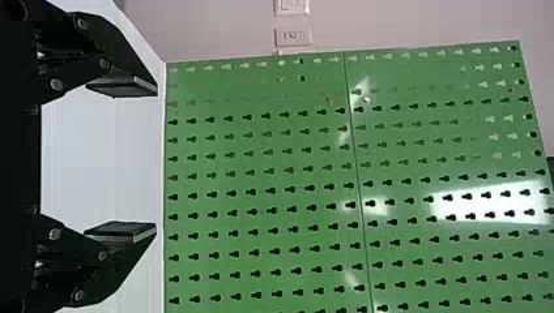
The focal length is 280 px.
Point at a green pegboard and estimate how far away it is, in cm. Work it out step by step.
Position in the image: (358, 185)
Edges: (166, 179), (547, 176)
Span in pixels = √((547 - 166)² + (179 - 176)²) = 381 px
True span ≈ 99.9 cm
Distance from the camera = focal length · true span / span in pixels = 280 · 99.9 / 381 = 73.4 cm
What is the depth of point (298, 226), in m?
0.711
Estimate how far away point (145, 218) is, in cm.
63.0
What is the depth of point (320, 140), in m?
0.753
